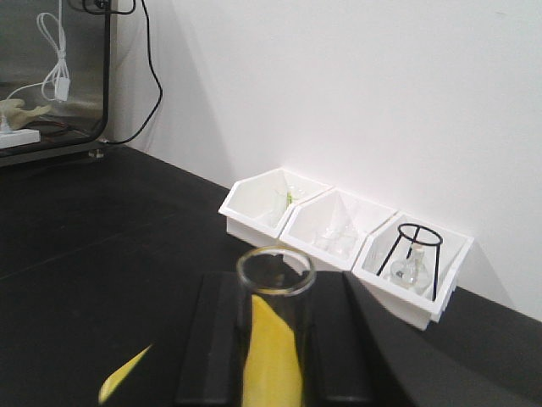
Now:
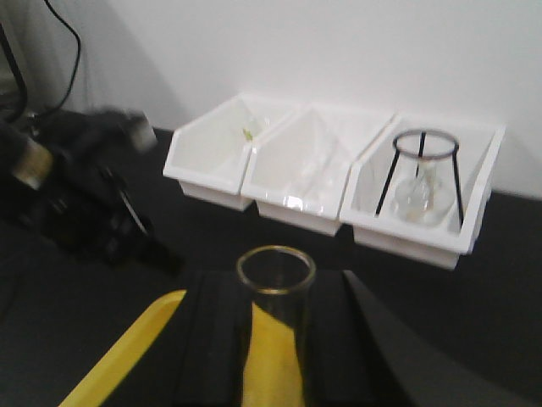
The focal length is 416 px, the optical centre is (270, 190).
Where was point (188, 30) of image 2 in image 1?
[256, 112]
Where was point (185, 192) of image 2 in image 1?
[227, 231]
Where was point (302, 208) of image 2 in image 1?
[326, 258]
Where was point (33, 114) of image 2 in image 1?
[105, 141]
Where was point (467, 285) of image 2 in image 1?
[432, 338]
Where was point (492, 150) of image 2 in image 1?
[463, 251]
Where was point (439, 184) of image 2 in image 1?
[423, 267]
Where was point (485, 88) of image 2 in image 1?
[464, 209]
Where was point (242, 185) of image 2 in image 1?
[282, 233]
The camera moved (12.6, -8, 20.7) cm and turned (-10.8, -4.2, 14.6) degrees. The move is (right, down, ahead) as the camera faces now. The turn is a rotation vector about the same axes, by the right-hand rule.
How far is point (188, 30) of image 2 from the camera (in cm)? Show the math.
In image 1: (256, 112)
Lens distortion: small
Without the rotation = (256, 112) rotated by (10.8, 4.2, -14.6) degrees = (256, 30)
Parallax in x = 256 - 188 = 68 px
Pixels from centre = 256 - 270 = -14 px
Depth = (focal length * move right - pixels from centre * move ahead) / parallax = (416 * 12.6 - (-14) * 20.7) / 68 = (5241.6 - (-289.8)) / 68 = 5531.4 / 68 = 81.3 cm
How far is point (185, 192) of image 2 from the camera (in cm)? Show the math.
In image 1: (227, 231)
Lens distortion: small
Without the rotation = (227, 231) rotated by (10.8, 4.2, -14.6) degrees = (259, 159)
Parallax in x = 259 - 185 = 74 px
Pixels from centre = 259 - 270 = -11 px
Depth = (focal length * move right - pixels from centre * move ahead) / parallax = (416 * 12.6 - (-11) * 20.7) / 74 = (5241.6 - (-227.7)) / 74 = 5469.3 / 74 = 73.9 cm
